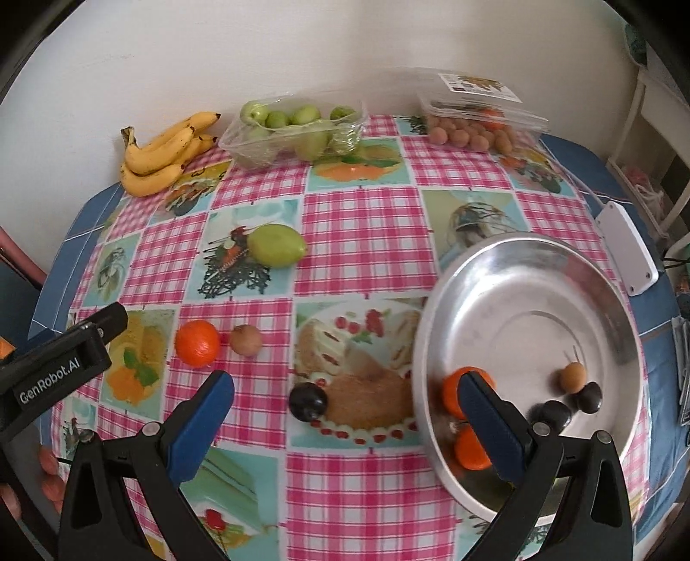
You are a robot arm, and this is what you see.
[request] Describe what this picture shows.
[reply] An open gripper with blue finger pads is over a table with a pink checked cloth, where fruit is spread about, some of it in a shiny metal bowl and some in clear plastic containers.
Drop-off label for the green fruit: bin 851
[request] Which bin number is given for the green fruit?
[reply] The green fruit should go to bin 851.
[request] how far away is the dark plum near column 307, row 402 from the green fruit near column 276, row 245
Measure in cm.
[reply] 12.7 centimeters.
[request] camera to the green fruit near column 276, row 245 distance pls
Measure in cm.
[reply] 21.3 centimeters.
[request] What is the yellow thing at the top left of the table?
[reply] It is a bunch of bananas.
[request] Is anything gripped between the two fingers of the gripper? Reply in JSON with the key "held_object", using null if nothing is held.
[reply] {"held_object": null}
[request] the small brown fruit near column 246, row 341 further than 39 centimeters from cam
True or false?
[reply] False.
